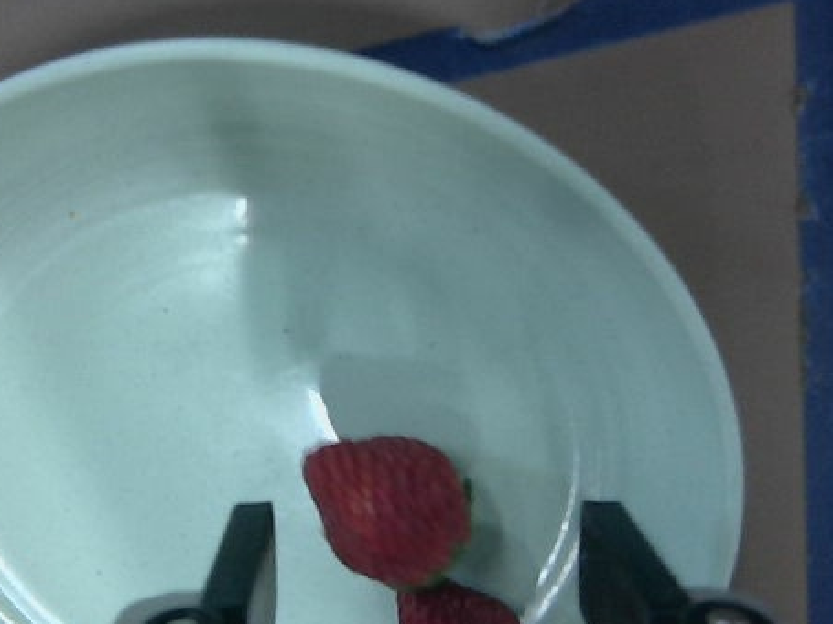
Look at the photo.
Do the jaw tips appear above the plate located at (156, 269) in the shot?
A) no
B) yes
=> A
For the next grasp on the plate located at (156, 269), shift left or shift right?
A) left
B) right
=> A
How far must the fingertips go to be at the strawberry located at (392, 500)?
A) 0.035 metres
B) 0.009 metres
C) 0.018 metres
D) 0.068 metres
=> A
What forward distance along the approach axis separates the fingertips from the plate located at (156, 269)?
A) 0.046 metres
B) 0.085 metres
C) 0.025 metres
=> A
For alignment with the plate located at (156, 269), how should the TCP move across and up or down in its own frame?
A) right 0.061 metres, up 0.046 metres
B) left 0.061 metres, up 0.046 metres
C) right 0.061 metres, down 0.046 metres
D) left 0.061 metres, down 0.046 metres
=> B
